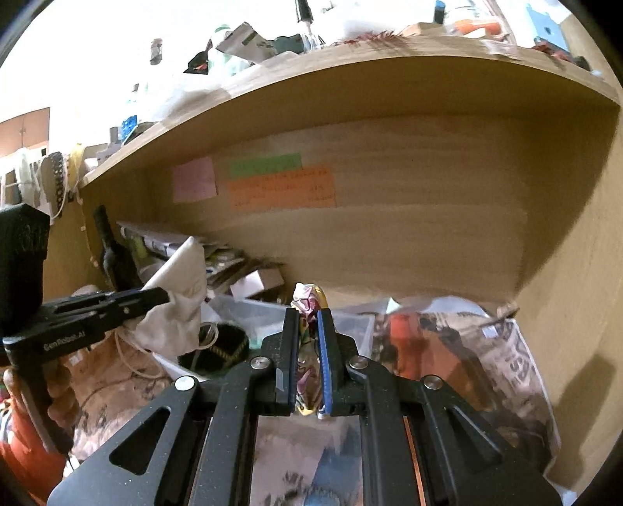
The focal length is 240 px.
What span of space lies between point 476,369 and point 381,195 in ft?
0.966

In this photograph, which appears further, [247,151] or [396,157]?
[247,151]

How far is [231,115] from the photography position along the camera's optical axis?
18.2 cm

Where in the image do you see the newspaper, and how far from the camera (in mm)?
(502, 350), 261 mm

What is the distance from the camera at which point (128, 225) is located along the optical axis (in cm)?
40.8

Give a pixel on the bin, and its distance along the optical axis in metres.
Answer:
(269, 315), 0.386 metres

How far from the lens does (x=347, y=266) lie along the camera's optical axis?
0.406 meters

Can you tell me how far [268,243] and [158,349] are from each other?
0.315 m

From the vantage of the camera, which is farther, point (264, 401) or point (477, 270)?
point (477, 270)

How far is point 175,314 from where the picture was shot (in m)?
0.172

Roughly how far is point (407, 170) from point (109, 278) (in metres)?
0.523

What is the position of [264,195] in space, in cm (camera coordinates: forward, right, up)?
(41.1, -7.3, 11.1)

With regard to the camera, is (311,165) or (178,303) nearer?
(178,303)

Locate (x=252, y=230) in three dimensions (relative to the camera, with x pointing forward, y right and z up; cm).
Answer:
(45.1, -10.1, 5.3)

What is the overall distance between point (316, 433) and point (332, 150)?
1.241 feet

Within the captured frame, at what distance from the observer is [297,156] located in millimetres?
360

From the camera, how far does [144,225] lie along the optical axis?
45.0 centimetres

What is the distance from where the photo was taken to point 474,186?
0.888 feet

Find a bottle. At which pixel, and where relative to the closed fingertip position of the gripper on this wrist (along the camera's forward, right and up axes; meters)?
(113, 253), offset (0.201, -0.347, 0.045)

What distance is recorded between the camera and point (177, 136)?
0.208m
